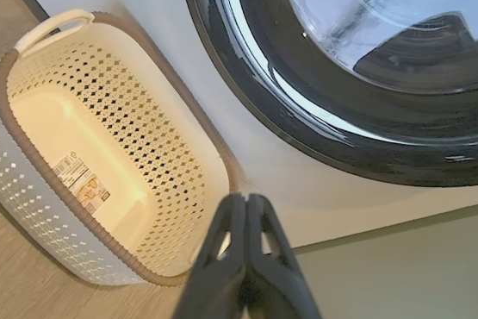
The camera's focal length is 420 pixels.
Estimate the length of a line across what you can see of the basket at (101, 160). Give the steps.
Real size ≈ 25.0 cm
Endpoints: (29, 233), (180, 81)
Apparent size = sqrt((180 - 29)^2 + (233 - 81)^2) = 214 px
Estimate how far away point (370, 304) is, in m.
0.662
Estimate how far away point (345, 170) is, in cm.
48.9
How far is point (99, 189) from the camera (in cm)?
56.3
